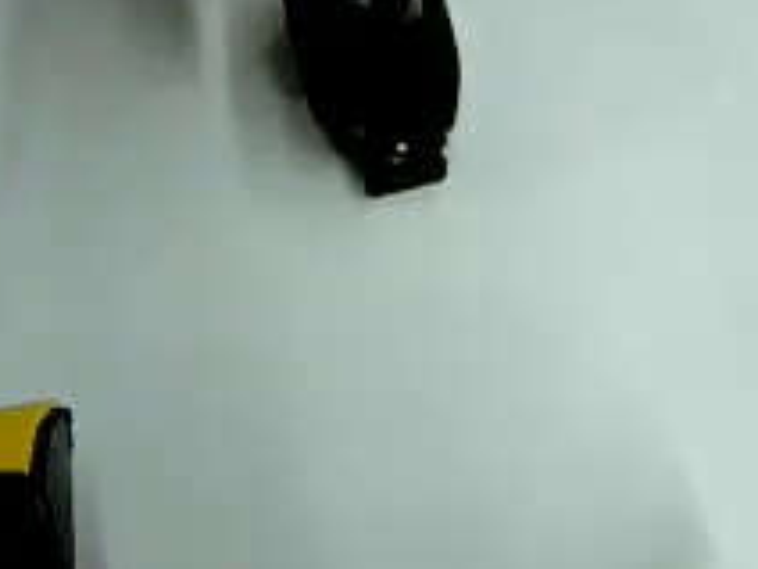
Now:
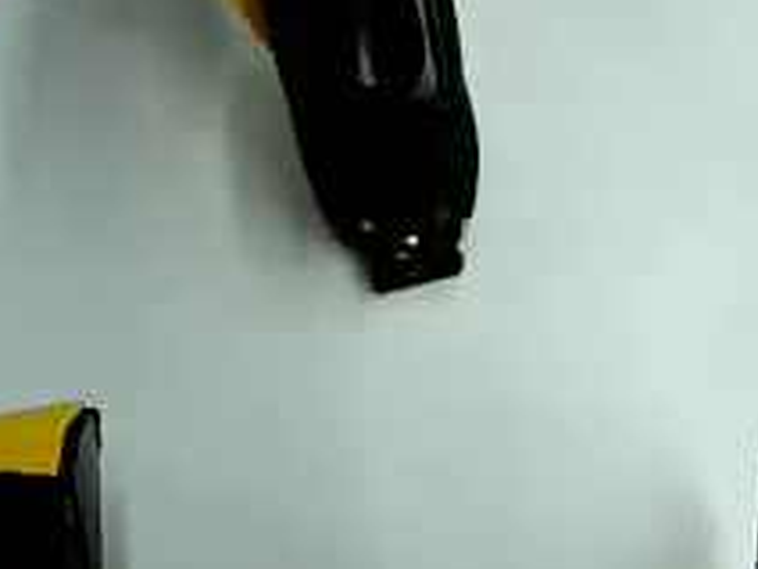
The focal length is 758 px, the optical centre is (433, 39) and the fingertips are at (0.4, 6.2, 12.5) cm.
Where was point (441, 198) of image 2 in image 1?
[428, 111]
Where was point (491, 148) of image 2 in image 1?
[472, 67]
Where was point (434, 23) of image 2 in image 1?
out of view
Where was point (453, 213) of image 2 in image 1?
[438, 125]
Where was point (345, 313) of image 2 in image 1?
[339, 221]
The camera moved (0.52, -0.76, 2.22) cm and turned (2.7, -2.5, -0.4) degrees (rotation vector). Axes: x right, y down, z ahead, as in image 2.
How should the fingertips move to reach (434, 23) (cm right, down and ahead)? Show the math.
Match in image 1: out of view, so can't triangulate
Depth ≈ 17.4 cm
Right of the camera = (x - centre x) * depth / focal length = (434 - 433) * 17.4 / 758 = 0.0 cm
Down from the camera = (y - centre y) * depth / focal length = (23 - 39) * 17.4 / 758 = -0.4 cm
From the fingertips = (right, down, depth) - fingertips = (0.0, -0.4, 17.4) - (0.4, 6.2, 12.5) = (-0.4, -6.6, 4.9) cm
Between the fingers? no
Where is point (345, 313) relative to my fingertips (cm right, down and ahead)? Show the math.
Match in image 1: (339, 221)
Lens distortion: too large to triangulate
Depth ≈ 18.0 cm
Right of the camera ≈ -2.2 cm
Down from the camera ≈ 6.8 cm
From the fingertips = (right, down, depth) - fingertips = (-2.2, 6.8, 18.0) - (0.4, 6.2, 12.5) = (-2.6, 0.6, 5.5) cm
Between the fingers? no
